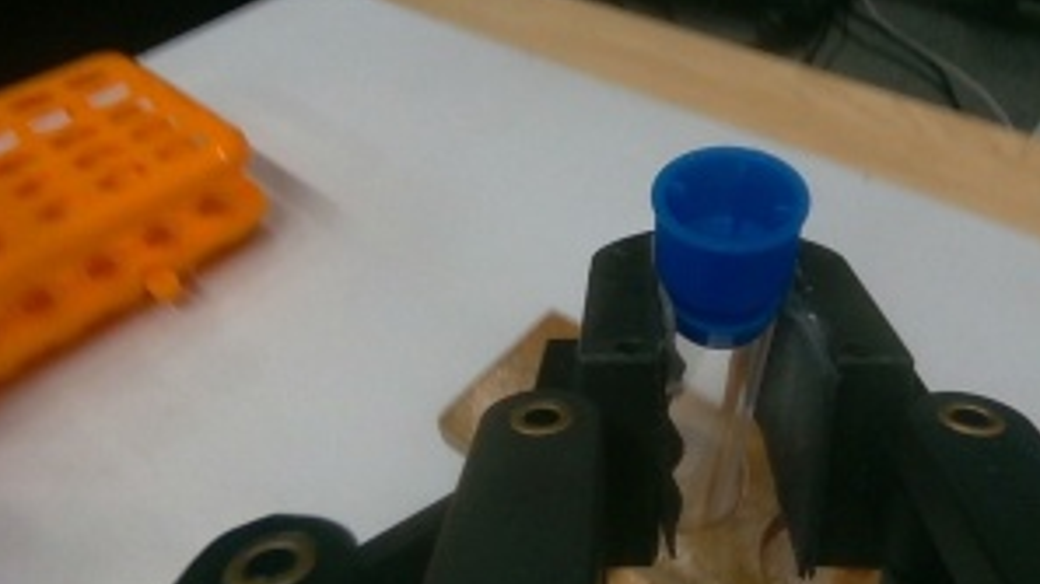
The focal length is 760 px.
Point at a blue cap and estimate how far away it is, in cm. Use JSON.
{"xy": [730, 243], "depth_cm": 7.0}
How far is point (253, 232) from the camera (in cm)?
32.5
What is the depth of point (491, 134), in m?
0.368
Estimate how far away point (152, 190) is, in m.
0.273
